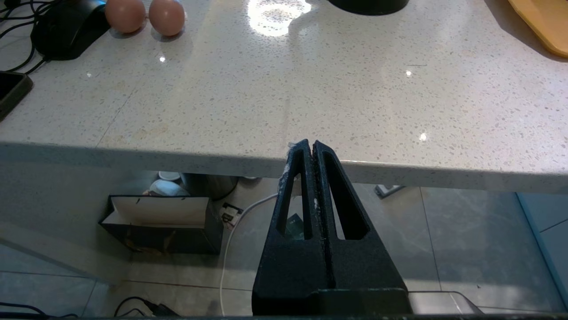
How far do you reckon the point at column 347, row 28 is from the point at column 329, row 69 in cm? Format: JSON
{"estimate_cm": 9.6}
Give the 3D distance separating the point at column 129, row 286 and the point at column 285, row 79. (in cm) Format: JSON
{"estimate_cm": 102.0}
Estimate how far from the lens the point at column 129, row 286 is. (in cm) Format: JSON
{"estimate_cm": 101.8}
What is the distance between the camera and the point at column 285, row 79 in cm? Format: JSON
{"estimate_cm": 34.8}
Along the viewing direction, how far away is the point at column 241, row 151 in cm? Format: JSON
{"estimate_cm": 28.9}
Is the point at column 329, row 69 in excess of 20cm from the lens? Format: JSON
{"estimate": true}
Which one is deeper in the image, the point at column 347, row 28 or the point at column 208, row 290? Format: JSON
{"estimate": "point at column 208, row 290"}
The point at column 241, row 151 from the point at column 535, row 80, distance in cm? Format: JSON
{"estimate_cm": 36.8}
